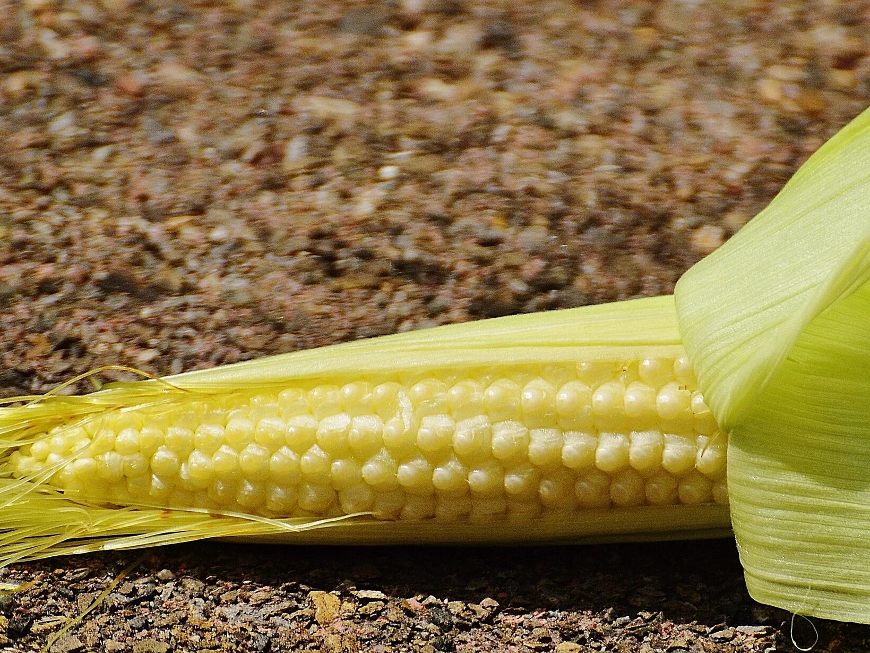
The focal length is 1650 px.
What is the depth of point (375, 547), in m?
0.30
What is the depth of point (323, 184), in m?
0.35
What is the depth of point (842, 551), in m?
0.26
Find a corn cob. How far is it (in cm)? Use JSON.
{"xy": [405, 447], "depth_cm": 27.6}
